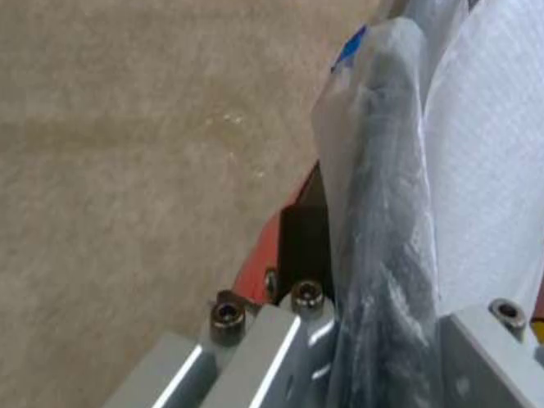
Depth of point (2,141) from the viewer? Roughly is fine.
20 in

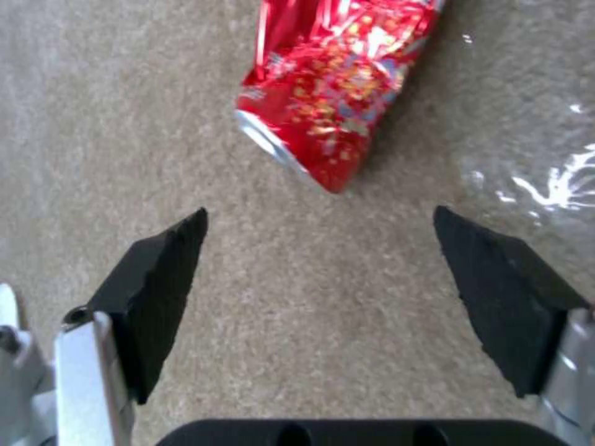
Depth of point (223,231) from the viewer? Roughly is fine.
8 in

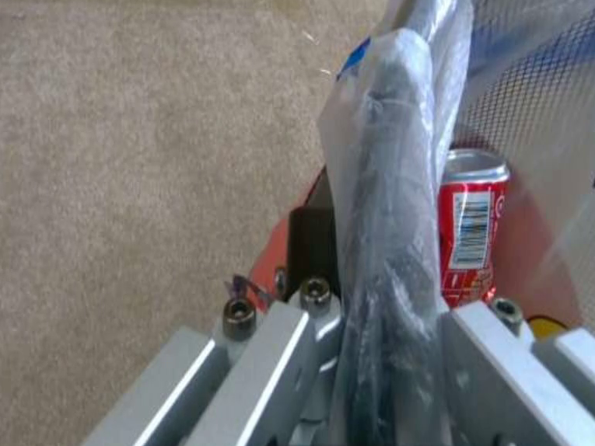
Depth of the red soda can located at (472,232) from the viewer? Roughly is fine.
7 in

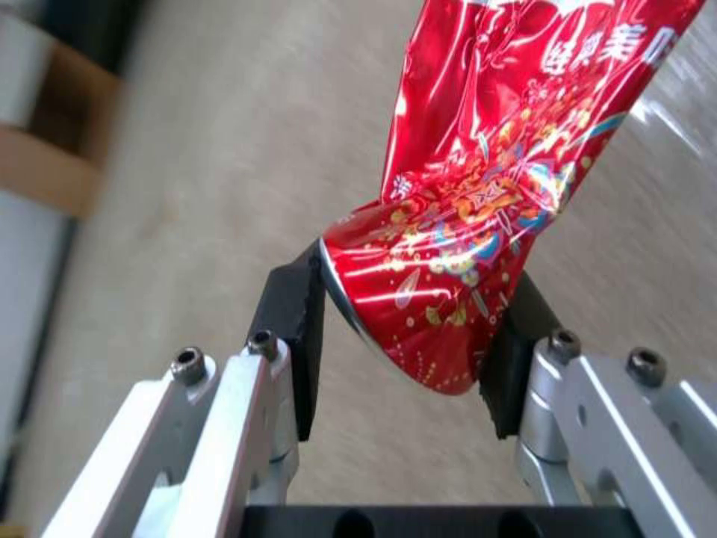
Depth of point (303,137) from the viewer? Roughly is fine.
18 in

